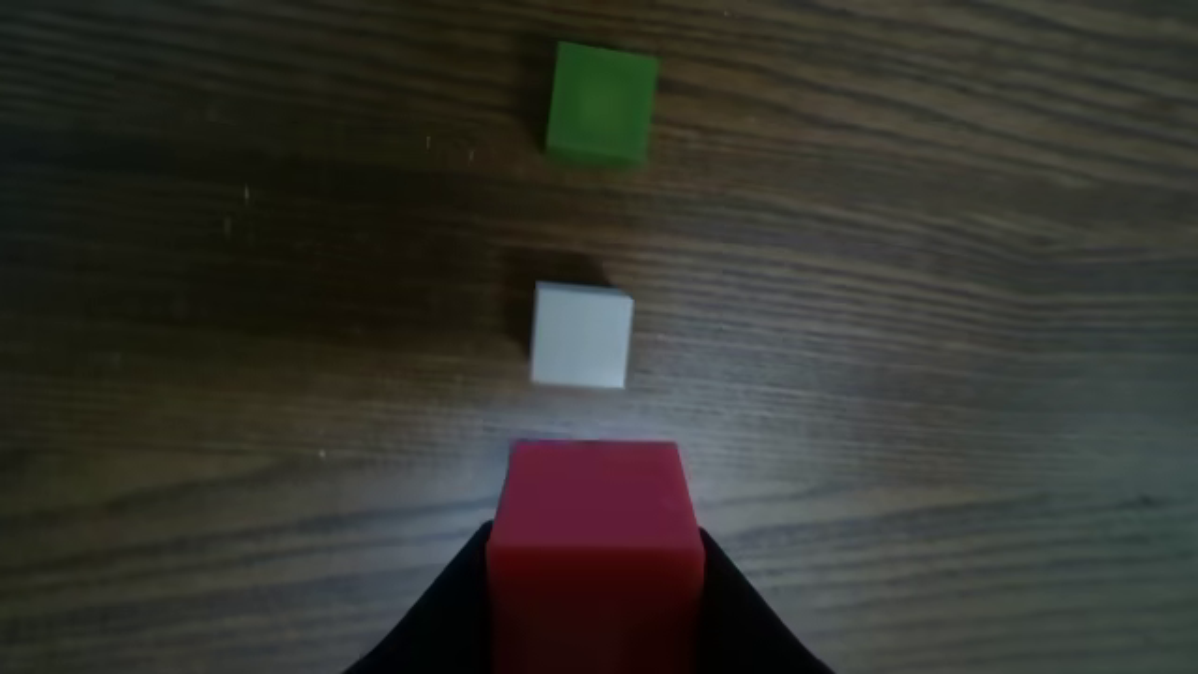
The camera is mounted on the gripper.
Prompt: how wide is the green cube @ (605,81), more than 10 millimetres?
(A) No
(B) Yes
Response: B

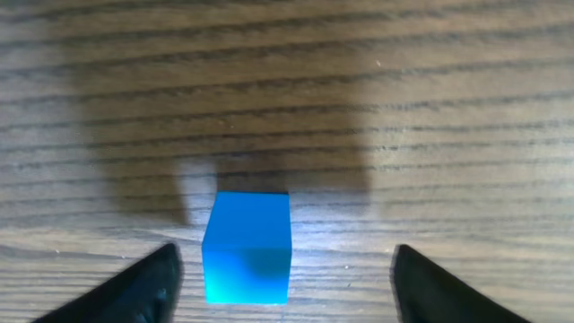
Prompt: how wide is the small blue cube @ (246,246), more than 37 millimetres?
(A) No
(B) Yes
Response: A

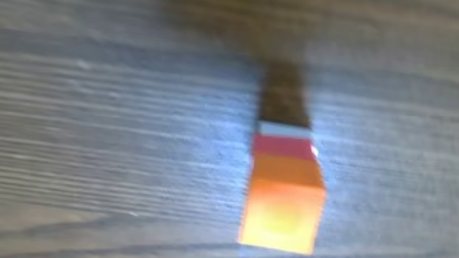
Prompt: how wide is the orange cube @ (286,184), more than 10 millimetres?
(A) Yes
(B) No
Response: A

